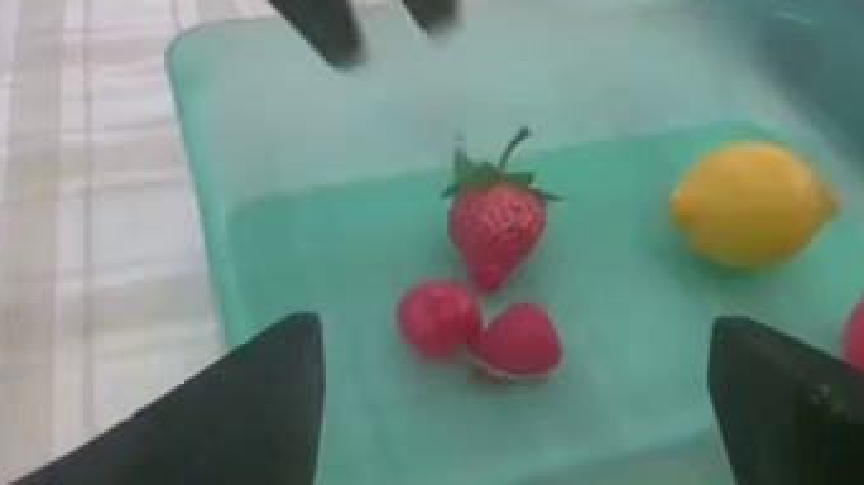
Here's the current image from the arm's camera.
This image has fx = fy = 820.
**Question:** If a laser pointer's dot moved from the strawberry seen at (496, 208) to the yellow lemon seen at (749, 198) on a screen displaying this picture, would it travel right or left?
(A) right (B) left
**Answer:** A

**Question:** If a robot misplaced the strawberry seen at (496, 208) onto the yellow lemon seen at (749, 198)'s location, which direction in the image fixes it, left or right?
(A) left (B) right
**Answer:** A

